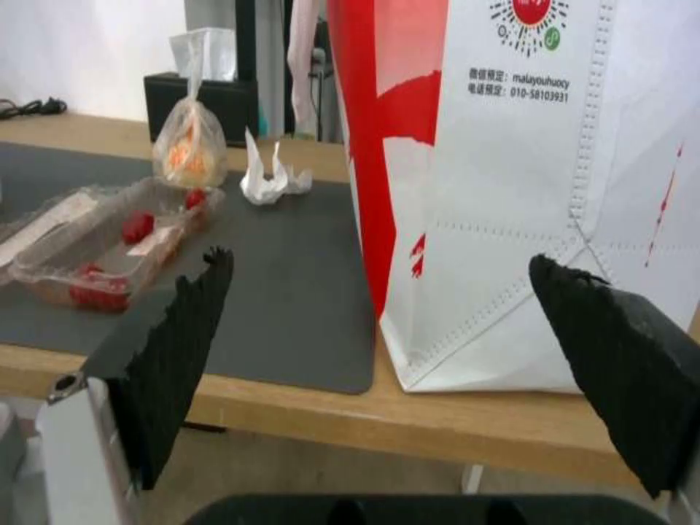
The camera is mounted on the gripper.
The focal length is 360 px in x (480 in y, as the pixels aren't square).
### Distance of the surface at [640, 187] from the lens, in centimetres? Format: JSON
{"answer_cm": 21.4}

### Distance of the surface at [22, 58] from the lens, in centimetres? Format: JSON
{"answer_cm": 85.6}

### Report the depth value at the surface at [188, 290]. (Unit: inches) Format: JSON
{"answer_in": 3.8}

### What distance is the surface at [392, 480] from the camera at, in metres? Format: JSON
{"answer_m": 1.131}

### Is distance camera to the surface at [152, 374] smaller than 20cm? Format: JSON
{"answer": true}

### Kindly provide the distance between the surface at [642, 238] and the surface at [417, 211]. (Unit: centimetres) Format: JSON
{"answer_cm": 14.2}

